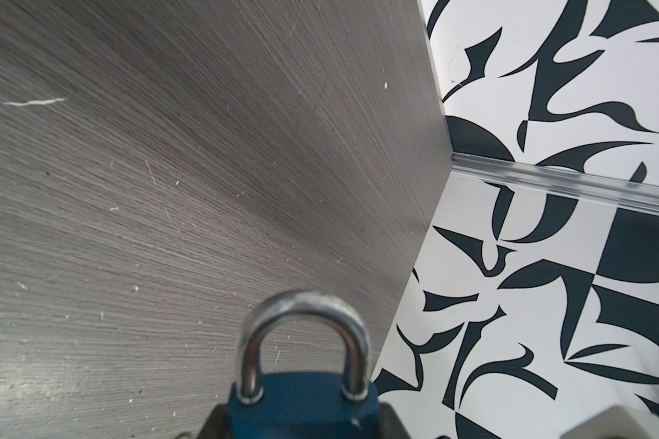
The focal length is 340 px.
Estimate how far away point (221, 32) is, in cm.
22.1
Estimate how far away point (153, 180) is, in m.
0.212
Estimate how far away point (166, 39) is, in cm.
19.5
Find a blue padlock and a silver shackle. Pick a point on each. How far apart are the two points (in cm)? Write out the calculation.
Blue padlock: pixel (302, 418), depth ≈ 7.9 cm
Silver shackle: pixel (288, 306), depth ≈ 7.3 cm
Gap across the image ≈ 2.6 cm
Depth gap = 7.9 − 7.3 = 0.6 cm
Distance = √(gap across the image² + depth gap²) = √(2.6² + 0.6²) = 2.7 cm
